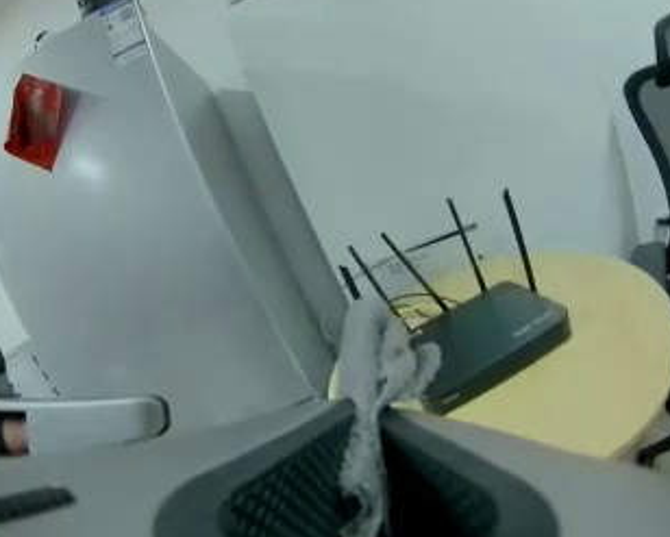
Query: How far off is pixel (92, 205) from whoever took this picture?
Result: 51.9 cm
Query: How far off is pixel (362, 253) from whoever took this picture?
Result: 88.0 cm
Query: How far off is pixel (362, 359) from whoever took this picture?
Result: 12.1 cm
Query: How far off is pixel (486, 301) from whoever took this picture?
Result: 54.3 cm
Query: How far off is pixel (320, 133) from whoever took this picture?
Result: 78.9 cm
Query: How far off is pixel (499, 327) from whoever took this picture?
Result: 46.3 cm
